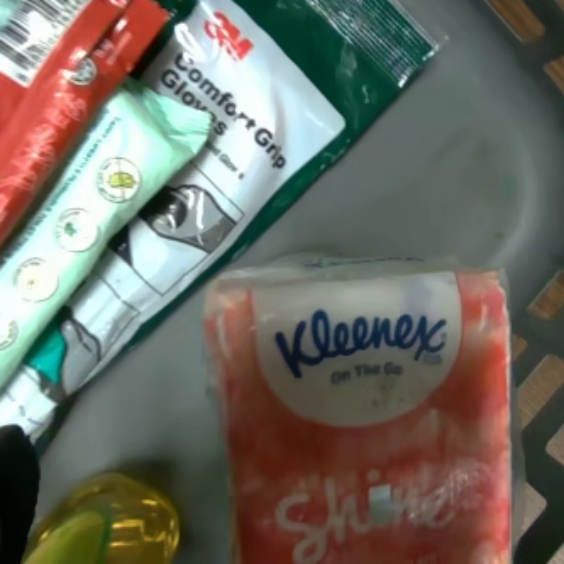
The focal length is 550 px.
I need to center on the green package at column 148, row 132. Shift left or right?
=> Left.
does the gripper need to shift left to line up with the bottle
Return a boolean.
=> True
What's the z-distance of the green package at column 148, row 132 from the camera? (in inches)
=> 6.2 in.
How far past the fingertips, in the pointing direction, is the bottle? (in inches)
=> 1.8 in.
